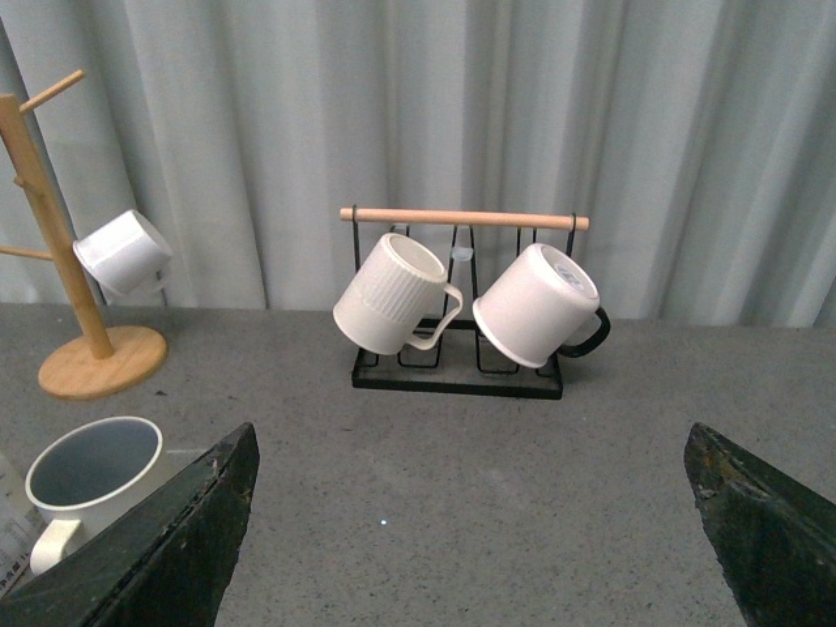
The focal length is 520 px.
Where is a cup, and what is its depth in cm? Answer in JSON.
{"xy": [399, 284], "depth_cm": 47.7}
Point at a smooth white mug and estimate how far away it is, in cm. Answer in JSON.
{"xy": [99, 469], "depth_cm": 38.3}
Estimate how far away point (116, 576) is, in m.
0.06
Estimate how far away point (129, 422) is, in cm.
37.9
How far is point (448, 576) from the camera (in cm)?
37.4
